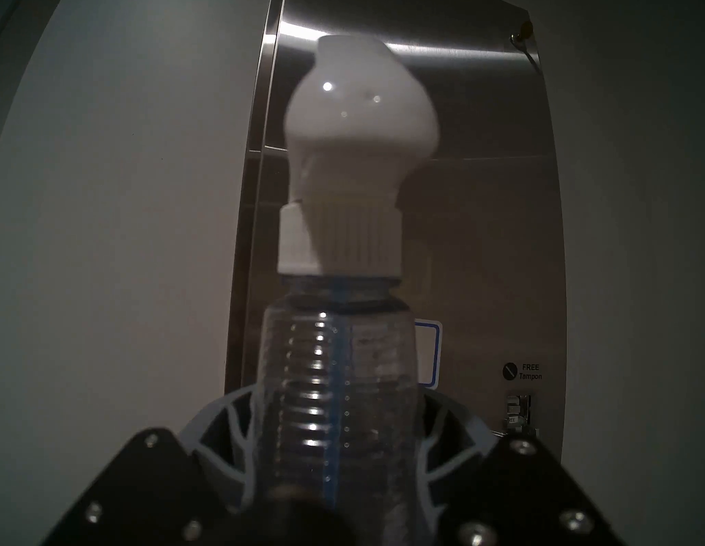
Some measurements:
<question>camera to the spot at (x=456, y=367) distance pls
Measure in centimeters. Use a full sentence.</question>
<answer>The spot at (x=456, y=367) sits 28.3cm from the camera.</answer>
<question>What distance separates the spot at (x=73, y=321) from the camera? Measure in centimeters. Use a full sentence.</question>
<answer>From the viewpoint of this photo, the spot at (x=73, y=321) is 26.6cm away.</answer>
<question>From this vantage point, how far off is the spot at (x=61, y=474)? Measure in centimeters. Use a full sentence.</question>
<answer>From the lens, the spot at (x=61, y=474) is about 24.0cm away.</answer>
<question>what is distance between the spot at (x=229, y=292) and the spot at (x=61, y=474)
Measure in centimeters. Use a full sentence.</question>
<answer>Between the spot at (x=229, y=292) and the spot at (x=61, y=474), the distance is 24.0cm.</answer>
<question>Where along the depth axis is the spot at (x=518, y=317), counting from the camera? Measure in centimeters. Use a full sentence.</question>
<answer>The camera is separated from the spot at (x=518, y=317) by 30.4cm.</answer>
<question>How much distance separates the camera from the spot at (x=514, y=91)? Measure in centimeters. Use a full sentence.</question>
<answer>The spot at (x=514, y=91) lies at roughly 34.6cm from the camera.</answer>
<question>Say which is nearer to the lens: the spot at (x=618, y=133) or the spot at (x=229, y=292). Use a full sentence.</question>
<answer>Comparing the spot at (x=618, y=133) and the spot at (x=229, y=292), the smaller distance from the camera belongs to the spot at (x=229, y=292).</answer>
